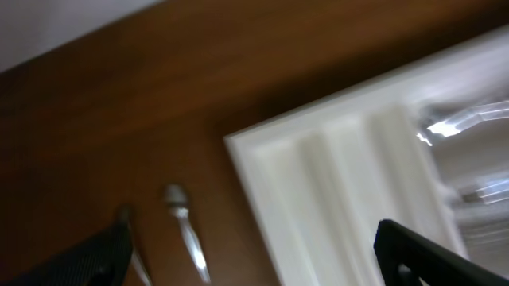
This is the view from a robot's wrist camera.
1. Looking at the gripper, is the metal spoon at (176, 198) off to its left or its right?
left
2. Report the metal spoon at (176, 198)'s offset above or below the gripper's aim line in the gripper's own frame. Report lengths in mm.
145 mm down
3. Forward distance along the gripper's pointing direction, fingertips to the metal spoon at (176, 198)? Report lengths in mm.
207 mm
